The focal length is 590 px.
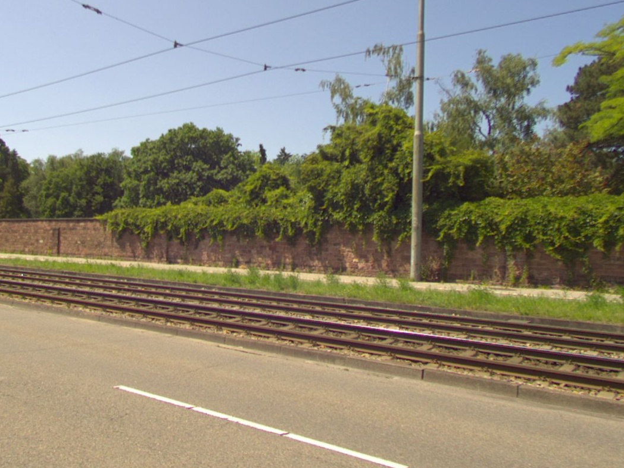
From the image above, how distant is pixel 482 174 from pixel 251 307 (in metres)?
9.67

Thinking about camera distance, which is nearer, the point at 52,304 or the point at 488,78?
the point at 52,304

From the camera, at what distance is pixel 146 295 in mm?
17930

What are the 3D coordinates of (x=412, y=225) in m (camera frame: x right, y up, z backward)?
(3.27, 0.27, -20.86)

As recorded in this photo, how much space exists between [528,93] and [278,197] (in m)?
24.3

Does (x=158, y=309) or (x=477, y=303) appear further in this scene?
(x=477, y=303)

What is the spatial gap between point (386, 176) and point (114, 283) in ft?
33.7

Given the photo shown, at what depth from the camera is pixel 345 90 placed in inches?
1618

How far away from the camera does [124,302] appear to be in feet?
51.0

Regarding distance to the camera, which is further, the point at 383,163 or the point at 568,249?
the point at 383,163

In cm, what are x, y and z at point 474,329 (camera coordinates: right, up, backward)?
(316, -184, -1281)

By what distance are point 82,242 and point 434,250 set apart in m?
18.6

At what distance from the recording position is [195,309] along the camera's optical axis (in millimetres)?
14623

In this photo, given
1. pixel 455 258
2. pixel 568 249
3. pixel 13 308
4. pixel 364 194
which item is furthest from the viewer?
pixel 364 194

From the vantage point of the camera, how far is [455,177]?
20.7m

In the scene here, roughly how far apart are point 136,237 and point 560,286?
58.1ft

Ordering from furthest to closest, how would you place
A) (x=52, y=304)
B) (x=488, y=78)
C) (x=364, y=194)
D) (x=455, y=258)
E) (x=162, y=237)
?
(x=488, y=78) > (x=162, y=237) > (x=364, y=194) > (x=455, y=258) > (x=52, y=304)

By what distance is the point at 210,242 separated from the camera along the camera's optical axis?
83.5 feet

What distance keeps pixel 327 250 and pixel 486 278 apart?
5.56m

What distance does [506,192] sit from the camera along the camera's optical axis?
21128 mm

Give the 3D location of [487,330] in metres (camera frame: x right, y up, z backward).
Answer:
(3.36, -1.84, -12.66)

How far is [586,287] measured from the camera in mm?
19101

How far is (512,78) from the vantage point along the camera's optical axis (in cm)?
3990
